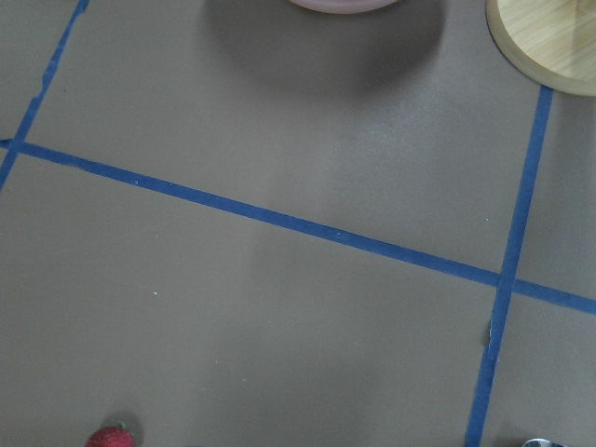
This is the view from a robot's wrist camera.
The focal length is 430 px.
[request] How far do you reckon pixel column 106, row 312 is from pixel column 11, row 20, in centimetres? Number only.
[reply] 28.2
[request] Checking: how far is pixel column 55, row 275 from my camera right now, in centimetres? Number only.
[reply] 33.1
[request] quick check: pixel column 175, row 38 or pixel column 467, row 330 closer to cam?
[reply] pixel column 467, row 330
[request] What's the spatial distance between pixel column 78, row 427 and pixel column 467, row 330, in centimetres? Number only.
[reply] 28.3
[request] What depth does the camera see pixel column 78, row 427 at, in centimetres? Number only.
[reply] 30.5
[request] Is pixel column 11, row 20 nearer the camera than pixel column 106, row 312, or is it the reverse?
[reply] pixel column 106, row 312
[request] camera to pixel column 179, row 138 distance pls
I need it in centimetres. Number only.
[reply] 34.8
